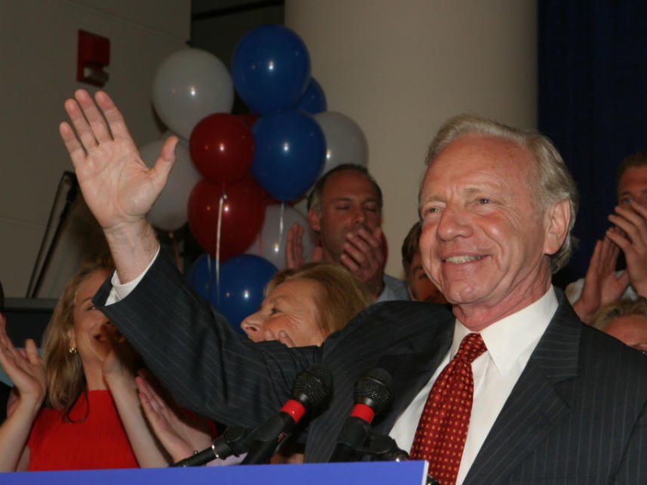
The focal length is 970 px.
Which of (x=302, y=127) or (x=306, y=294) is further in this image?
(x=302, y=127)

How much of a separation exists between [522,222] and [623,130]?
363 centimetres

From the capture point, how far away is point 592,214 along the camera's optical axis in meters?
5.27

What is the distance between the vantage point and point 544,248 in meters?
1.98

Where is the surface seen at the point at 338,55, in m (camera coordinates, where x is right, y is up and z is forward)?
(0.08, 0.95, 4.95)

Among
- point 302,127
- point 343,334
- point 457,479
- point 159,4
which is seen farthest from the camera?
point 159,4

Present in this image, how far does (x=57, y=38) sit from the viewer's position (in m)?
5.87

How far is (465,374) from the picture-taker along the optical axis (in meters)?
1.84

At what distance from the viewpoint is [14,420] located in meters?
2.98

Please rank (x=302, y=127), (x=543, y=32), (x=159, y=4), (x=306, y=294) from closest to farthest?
(x=306, y=294) < (x=302, y=127) < (x=543, y=32) < (x=159, y=4)

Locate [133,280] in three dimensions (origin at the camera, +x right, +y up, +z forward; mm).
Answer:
(-355, -71, 1814)

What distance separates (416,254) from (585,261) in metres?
1.66

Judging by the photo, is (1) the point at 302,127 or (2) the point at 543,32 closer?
(1) the point at 302,127

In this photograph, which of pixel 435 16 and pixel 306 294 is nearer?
pixel 306 294

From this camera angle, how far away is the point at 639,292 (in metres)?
3.44

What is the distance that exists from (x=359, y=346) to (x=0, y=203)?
3958mm

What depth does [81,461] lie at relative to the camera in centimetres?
296

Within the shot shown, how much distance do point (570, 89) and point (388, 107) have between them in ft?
4.13

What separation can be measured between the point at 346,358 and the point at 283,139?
2.68m

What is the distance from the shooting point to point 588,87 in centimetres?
541

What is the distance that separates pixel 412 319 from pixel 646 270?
1.61 m

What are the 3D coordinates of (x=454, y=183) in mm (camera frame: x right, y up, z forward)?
(260, 116, 1924)

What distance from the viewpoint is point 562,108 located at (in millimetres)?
5492
